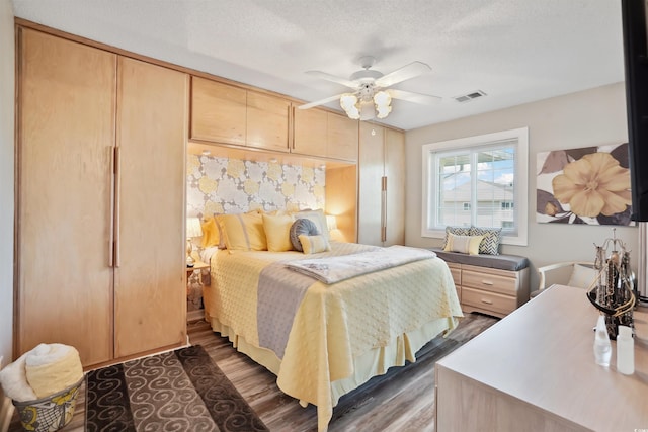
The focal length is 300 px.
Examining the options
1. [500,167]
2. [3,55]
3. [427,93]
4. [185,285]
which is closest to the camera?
[3,55]

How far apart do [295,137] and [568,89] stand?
289 cm

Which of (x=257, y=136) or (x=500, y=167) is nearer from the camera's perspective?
(x=257, y=136)

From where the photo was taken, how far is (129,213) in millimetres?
2387

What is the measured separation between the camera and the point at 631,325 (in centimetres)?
114

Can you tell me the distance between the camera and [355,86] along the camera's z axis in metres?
2.45

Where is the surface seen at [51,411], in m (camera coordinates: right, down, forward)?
(-1.47, 1.05, 1.62)

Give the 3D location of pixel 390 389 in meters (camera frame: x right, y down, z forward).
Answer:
(0.45, 1.19, 2.06)

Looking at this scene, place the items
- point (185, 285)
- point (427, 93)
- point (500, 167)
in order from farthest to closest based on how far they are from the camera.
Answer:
1. point (500, 167)
2. point (427, 93)
3. point (185, 285)

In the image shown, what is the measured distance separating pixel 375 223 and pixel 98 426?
3443 mm

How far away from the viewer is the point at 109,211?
2.30 m

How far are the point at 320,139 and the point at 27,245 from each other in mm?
2768

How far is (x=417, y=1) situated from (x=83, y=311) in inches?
121

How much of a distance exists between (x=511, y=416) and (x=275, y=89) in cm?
316

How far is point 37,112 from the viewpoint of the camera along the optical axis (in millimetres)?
2047

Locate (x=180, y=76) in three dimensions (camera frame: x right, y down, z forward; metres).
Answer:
(-1.25, -1.22, 2.63)

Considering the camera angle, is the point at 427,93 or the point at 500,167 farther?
the point at 500,167

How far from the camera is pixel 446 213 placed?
4.45 m

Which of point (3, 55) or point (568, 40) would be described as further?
point (568, 40)

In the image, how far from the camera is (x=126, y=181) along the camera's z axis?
7.77ft

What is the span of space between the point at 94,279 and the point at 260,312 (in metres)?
1.28

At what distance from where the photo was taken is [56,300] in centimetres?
212

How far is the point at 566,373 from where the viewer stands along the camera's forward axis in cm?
90
